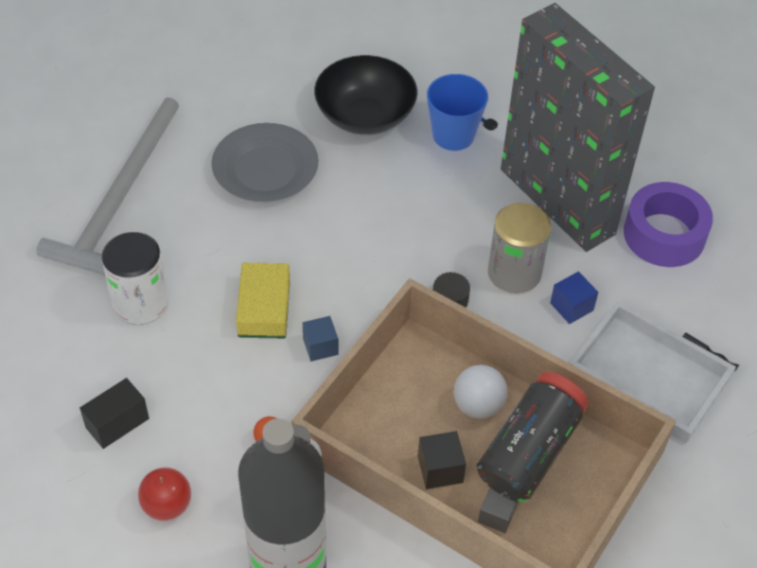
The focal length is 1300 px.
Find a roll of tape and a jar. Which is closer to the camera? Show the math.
Roll of tape: at (675, 206), depth ≈ 183.1 cm
Jar: at (533, 436), depth ≈ 148.6 cm
Depths: 148.6 < 183.1
Closer to the camera: jar
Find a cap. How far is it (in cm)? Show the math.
Position in the image: (453, 287)
Endpoints: (436, 277), (468, 293)
Size in the image = sqrt((468 - 436)^2 + (293 - 277)^2) = 36 px
Physical size ≈ 4.9 cm
Depth = focal length * physical size / size in the image = 1300 * 4.9 / 36 = 176.9 cm
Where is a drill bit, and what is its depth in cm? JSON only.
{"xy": [707, 348], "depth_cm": 170.0}
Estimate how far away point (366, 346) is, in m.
1.627
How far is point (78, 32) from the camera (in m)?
2.050
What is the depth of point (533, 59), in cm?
168.8
